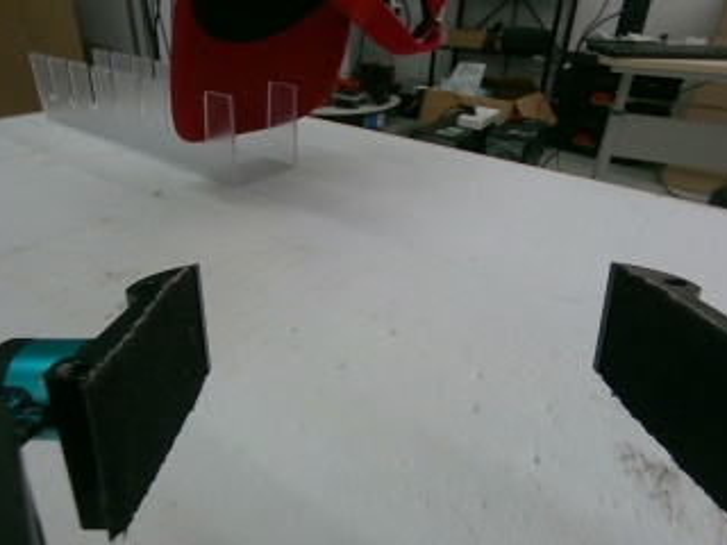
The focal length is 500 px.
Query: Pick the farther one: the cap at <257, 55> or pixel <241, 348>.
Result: I'd go with the cap at <257, 55>.
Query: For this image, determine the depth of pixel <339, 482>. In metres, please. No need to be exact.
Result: Somewhere near 0.16 metres.
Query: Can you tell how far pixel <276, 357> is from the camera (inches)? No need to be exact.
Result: That's 8 inches.
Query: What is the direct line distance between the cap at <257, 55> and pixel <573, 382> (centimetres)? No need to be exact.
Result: ~29 centimetres
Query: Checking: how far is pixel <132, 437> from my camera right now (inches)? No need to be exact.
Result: Close to 3 inches.
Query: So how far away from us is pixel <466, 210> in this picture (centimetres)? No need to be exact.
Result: Approximately 35 centimetres.
